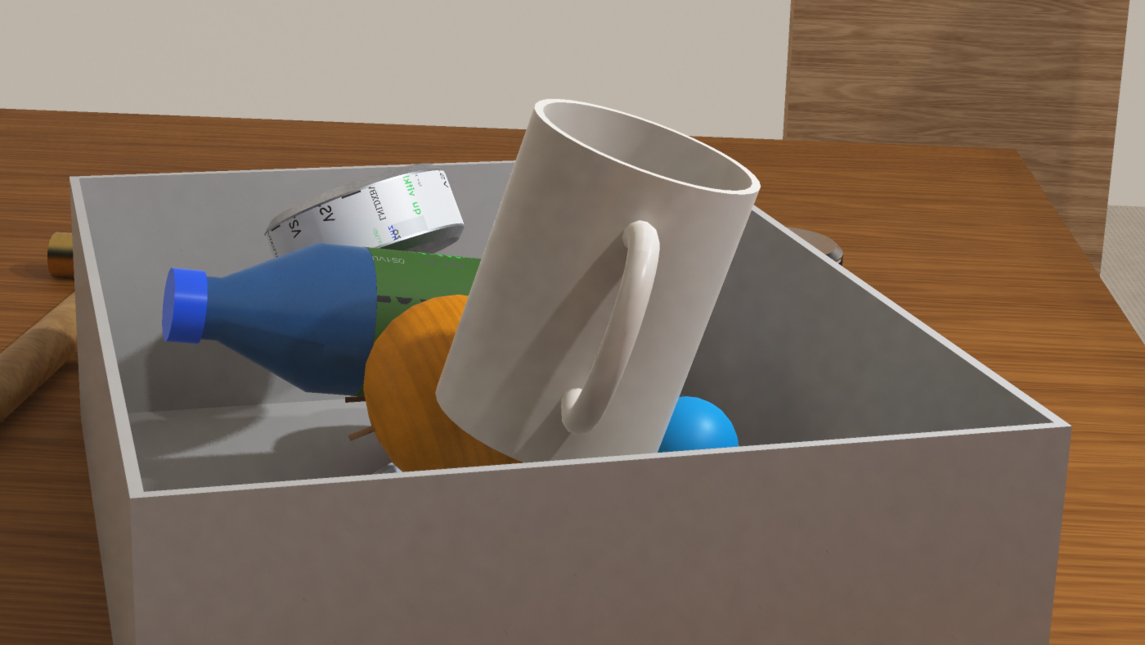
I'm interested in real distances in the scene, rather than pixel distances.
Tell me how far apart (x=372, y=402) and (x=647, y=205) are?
0.168 m

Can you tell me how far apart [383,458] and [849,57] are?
3.946ft

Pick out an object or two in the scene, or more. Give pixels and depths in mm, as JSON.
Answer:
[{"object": "can", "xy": [374, 214], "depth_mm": 876}]

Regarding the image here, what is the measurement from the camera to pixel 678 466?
63.2 centimetres

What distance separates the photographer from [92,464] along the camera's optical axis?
86.6 centimetres

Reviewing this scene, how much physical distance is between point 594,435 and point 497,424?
3.3 cm

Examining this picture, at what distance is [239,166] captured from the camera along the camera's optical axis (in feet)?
4.925

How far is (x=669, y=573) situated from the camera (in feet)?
2.106

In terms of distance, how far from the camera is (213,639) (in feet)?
1.991

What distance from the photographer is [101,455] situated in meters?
0.775

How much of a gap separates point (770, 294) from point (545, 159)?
0.846 ft

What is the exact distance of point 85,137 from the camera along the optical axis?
5.187ft

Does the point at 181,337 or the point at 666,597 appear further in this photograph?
the point at 181,337

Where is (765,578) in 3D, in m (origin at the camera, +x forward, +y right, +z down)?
(0.652, 0.061, 0.081)

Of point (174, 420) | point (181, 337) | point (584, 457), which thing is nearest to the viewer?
point (584, 457)

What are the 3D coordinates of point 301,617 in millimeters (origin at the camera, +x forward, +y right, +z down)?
(612, -81, 88)

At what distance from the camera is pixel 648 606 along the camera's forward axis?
643 millimetres

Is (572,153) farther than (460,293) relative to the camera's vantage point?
No
